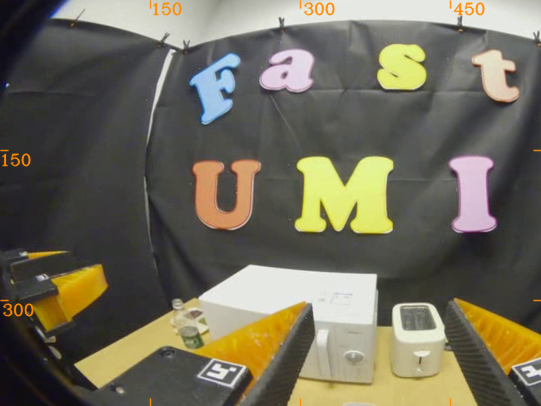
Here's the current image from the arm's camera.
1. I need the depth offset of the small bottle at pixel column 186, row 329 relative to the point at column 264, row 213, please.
-463 millimetres
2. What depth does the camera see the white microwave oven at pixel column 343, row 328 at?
449 millimetres
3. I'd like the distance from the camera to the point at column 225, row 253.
1069 millimetres
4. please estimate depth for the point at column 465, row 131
730 millimetres
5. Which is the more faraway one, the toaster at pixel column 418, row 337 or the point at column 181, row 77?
the point at column 181, row 77
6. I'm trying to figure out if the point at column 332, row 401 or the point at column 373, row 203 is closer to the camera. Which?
the point at column 332, row 401
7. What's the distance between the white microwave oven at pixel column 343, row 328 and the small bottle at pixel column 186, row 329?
381 millimetres
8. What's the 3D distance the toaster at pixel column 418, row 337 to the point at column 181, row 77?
1378 millimetres
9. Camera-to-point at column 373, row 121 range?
884 millimetres
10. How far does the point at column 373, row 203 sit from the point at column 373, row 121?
349 millimetres
